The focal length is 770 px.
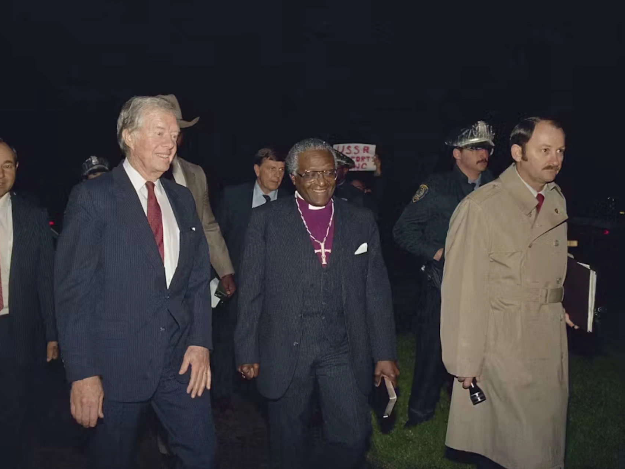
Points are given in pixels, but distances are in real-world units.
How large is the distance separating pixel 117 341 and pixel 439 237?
3.40m

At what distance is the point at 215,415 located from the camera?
7.44m

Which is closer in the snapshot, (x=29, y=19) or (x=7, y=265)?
(x=7, y=265)

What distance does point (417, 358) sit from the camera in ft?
23.1

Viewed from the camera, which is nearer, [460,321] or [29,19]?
[460,321]

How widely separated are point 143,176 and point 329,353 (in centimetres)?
159

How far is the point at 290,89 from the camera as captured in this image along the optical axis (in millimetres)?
24334

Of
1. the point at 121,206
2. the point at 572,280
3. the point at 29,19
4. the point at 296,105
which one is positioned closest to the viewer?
the point at 121,206

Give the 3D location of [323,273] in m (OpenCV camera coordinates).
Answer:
(0.07, 0.24, 4.87)

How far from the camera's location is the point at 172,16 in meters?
21.1

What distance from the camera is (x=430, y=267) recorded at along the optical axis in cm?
672

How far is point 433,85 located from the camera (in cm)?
2201

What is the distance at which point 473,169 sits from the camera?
22.2 feet

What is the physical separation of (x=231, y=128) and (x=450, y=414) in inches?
817

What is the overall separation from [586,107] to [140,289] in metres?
18.3

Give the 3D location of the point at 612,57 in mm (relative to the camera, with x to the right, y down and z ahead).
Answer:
(7276, -4306, 18728)

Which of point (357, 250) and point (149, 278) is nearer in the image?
point (149, 278)

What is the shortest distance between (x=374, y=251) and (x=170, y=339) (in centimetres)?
150

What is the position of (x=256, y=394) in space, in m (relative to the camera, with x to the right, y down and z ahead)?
(-0.58, 1.67, 8.10)

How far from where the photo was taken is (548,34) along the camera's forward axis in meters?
18.0

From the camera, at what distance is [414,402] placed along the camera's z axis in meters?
7.08

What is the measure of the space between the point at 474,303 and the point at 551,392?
2.41 ft

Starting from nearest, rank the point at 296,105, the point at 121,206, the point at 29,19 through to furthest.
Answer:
the point at 121,206 < the point at 29,19 < the point at 296,105
